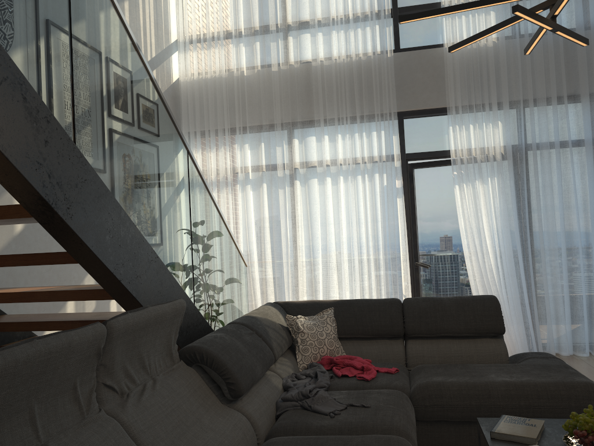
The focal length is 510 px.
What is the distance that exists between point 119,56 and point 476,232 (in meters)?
3.71

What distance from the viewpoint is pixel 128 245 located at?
2123 mm

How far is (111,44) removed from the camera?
2162 millimetres

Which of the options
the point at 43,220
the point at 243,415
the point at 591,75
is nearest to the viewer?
the point at 43,220

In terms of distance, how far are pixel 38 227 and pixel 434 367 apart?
8.76ft

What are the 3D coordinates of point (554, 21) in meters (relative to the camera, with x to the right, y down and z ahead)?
(1.01, -0.79, 2.02)

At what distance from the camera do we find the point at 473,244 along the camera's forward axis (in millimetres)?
4832

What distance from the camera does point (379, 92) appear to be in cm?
520

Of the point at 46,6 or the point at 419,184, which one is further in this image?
the point at 419,184

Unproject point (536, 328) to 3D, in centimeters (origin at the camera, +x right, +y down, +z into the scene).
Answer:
(225, 99, 484)

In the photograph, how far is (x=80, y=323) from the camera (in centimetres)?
258

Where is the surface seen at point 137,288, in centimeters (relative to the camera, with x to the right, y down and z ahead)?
(-68, 28, 217)

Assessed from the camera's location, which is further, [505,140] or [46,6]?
[505,140]

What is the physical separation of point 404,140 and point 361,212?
0.87 metres

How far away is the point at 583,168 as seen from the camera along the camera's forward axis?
4851 mm

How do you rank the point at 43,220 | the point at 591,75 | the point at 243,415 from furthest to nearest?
the point at 591,75 → the point at 243,415 → the point at 43,220

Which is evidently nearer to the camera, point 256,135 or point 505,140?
point 505,140

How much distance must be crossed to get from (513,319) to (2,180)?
14.6 feet

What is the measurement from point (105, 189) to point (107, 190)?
1 cm

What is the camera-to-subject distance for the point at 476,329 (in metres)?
3.37

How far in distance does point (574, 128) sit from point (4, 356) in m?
5.18

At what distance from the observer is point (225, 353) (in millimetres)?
2385

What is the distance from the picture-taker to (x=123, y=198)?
2.19m
